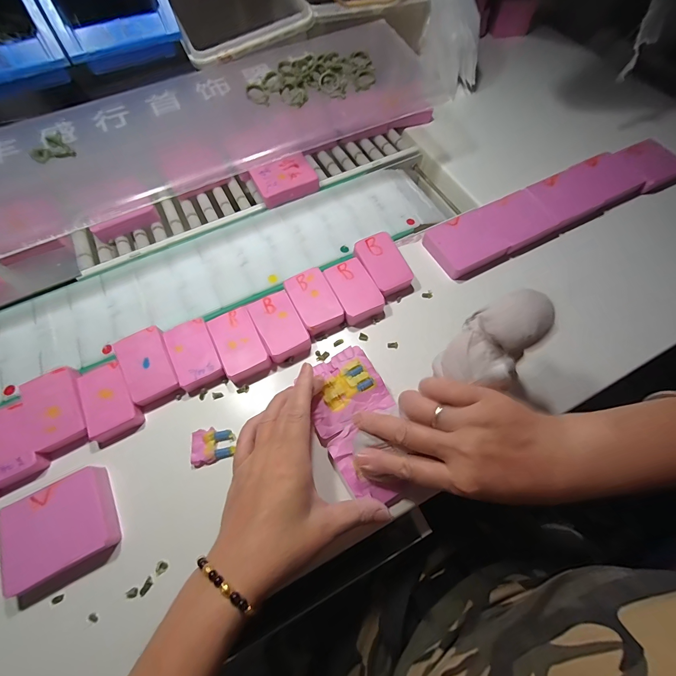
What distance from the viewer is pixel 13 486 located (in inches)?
11.67

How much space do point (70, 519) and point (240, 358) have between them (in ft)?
0.609

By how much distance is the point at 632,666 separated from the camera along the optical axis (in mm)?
159

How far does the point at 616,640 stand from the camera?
0.169 metres

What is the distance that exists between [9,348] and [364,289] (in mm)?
384

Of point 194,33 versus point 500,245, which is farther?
point 194,33

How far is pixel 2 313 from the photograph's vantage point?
14.77 inches

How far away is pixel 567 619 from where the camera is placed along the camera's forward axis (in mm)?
190

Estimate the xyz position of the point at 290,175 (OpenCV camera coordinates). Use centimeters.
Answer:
(-6.3, -21.4, 43.3)

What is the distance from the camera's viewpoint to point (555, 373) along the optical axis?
1.111 ft

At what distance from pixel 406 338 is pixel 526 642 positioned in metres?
0.245

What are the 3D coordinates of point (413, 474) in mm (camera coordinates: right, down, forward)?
(56, 100, 240)

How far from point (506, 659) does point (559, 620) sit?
3.9 cm

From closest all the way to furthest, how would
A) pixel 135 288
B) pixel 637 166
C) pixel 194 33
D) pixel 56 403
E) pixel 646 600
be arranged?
pixel 646 600, pixel 56 403, pixel 135 288, pixel 637 166, pixel 194 33

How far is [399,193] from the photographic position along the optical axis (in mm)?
444

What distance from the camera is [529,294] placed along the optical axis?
228 millimetres

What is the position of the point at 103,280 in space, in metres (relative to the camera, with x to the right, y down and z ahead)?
(-0.278, -0.068, 0.389)

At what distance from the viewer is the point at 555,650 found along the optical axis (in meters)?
0.176

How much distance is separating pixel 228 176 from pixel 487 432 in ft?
1.542

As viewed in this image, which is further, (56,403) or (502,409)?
(56,403)

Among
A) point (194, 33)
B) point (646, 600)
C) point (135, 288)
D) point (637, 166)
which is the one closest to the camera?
point (646, 600)

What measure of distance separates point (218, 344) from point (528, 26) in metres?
0.849
